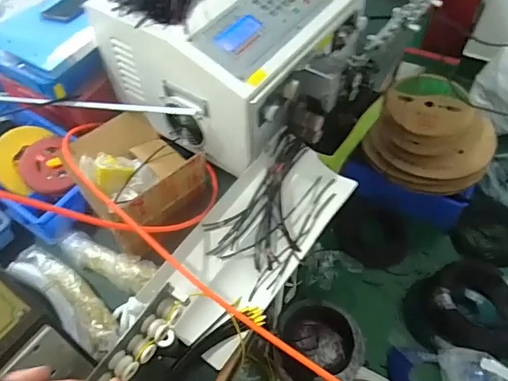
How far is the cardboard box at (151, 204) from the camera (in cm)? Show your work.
Edges: (70, 150), (188, 233)
Real size: about 27.3 cm
Size in the image = sqrt((188 - 70)^2 + (233 - 150)^2) = 144 px
Focal length: about 450 px
Depth = focal length * real size / size in the image = 450 * 27.3 / 144 = 85.3 cm
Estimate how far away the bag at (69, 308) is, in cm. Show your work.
Edges: (21, 252), (114, 345)
Real size: about 23.0 cm
Size in the image = sqrt((114 - 21)^2 + (345 - 252)^2) = 132 px
Depth = focal length * real size / size in the image = 450 * 23.0 / 132 = 78.4 cm
